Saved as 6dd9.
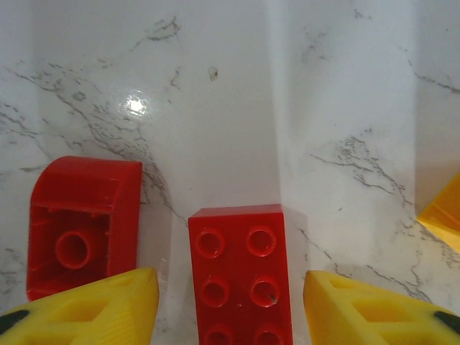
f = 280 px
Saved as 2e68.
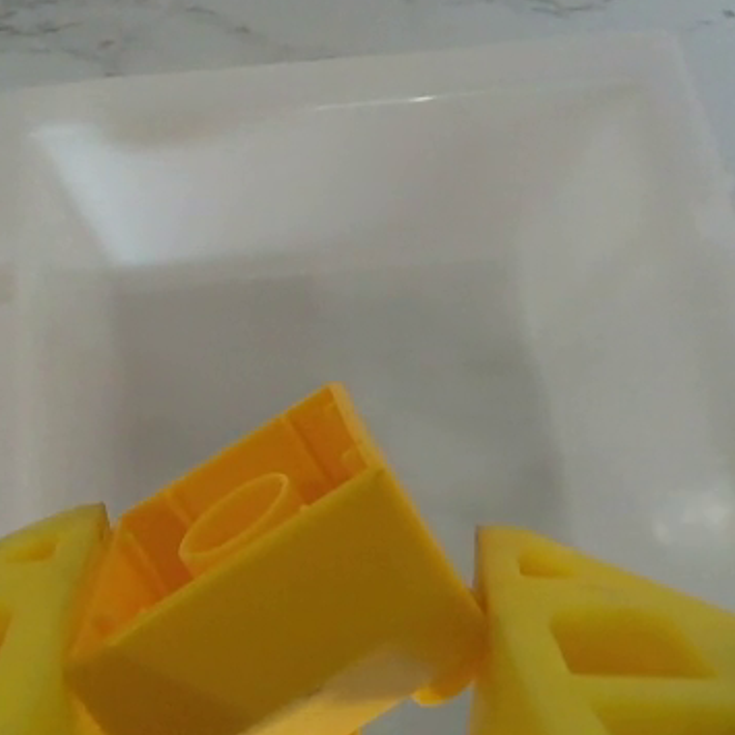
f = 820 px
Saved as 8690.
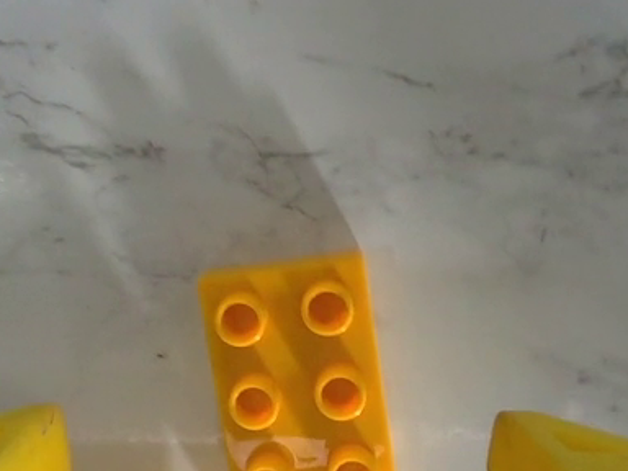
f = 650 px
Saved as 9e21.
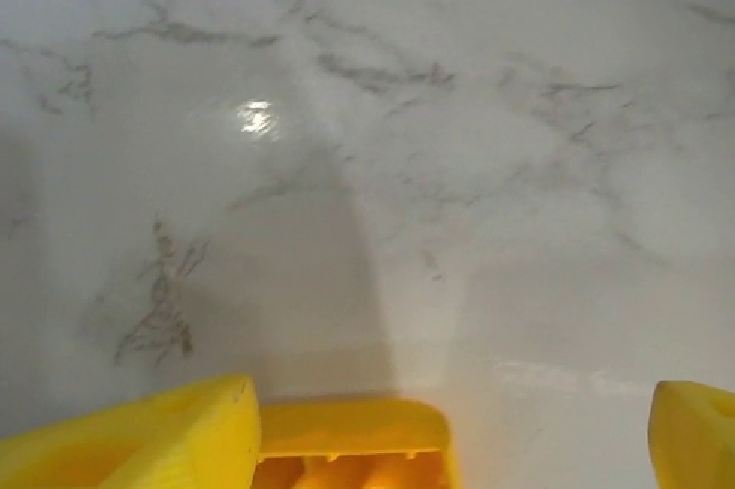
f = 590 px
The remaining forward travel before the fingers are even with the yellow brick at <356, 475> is 12 mm.
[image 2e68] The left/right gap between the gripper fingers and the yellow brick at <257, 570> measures 3 mm to the left.
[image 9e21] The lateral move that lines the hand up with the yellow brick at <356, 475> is 20 mm to the left.
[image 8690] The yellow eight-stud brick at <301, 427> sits 26 mm from the gripper's fingertips.
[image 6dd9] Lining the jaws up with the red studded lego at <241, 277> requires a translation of 3 mm to the right and 5 mm up.
